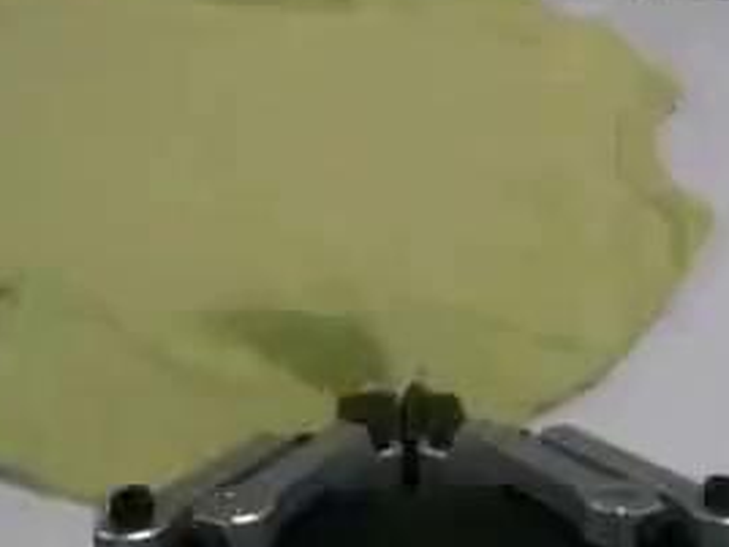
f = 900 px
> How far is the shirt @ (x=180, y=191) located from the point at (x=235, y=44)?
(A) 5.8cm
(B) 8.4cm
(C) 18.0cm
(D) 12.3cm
C
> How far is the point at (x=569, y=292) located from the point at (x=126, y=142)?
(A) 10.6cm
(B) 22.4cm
B
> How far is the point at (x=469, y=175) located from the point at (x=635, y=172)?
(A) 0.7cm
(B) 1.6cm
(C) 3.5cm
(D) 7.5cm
D
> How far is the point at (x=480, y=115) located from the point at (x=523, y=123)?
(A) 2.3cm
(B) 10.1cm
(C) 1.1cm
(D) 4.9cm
A
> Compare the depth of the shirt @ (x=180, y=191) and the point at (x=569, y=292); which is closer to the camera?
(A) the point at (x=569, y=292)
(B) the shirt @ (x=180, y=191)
A
